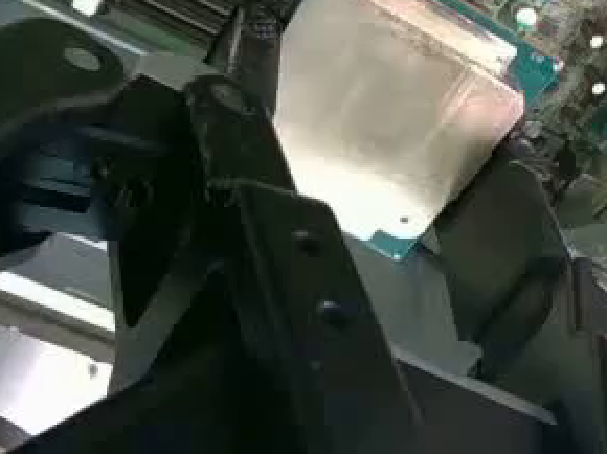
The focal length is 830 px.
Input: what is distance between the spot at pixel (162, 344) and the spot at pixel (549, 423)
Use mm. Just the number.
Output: 44
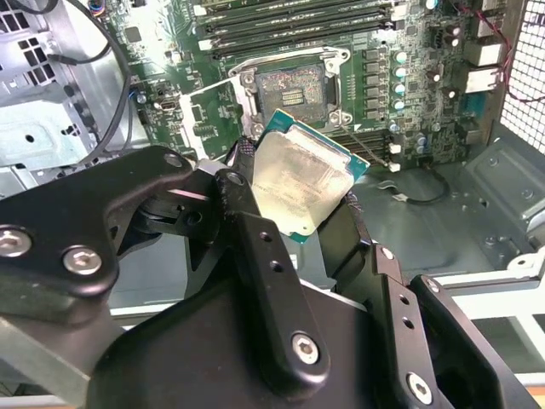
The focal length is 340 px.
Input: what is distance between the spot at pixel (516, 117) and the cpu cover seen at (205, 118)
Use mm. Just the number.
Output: 253
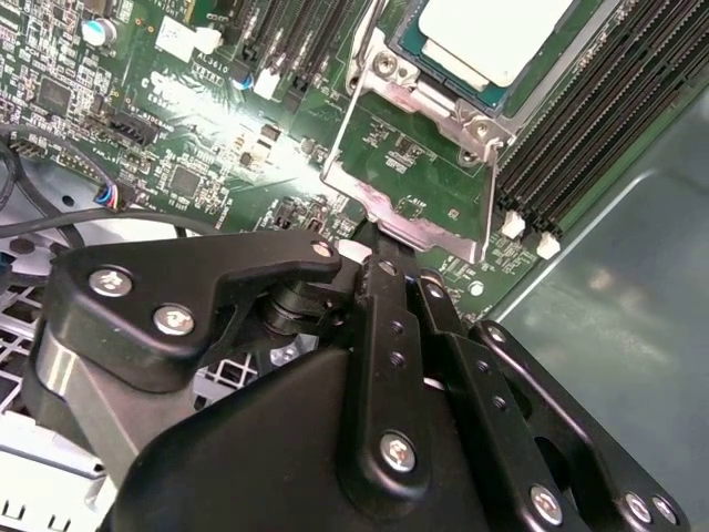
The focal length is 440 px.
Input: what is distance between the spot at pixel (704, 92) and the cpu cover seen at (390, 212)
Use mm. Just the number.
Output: 134
